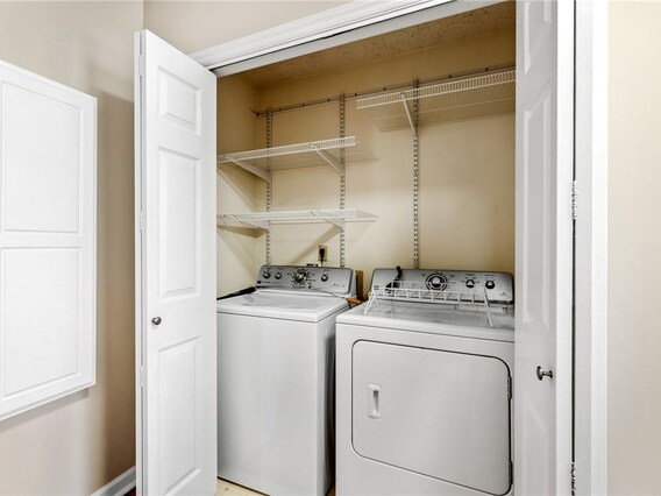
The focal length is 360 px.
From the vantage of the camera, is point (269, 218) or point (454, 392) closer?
point (454, 392)

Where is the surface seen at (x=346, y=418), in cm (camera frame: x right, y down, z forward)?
(7, 78, 165)

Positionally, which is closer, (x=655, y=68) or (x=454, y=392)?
(x=655, y=68)

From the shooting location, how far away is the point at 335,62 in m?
2.41

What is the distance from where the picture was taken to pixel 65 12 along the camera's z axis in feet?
4.73

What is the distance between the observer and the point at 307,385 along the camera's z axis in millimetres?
1680

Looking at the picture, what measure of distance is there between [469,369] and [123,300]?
5.21ft

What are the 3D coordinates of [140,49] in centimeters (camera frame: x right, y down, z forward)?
(-73, -76, 135)

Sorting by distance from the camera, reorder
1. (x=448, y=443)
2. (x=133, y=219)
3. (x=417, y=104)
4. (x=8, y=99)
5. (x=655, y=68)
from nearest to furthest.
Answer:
(x=655, y=68) < (x=8, y=99) < (x=448, y=443) < (x=133, y=219) < (x=417, y=104)

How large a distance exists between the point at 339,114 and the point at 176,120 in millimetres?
1290

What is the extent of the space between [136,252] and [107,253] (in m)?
0.37

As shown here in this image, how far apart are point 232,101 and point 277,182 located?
2.07ft

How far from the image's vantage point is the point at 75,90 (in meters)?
1.44

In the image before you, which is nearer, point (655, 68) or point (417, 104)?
point (655, 68)

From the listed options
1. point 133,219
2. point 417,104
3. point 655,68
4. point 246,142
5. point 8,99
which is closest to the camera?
point 655,68

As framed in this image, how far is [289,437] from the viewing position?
1.72 meters

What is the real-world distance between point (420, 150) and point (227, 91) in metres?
1.36

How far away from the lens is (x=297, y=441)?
1706 mm

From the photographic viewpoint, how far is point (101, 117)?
159cm

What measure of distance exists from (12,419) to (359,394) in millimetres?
1337

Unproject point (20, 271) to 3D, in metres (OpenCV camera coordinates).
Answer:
(-1.11, 0.09, 1.25)

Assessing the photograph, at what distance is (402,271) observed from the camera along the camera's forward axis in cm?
209

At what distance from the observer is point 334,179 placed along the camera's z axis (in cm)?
251
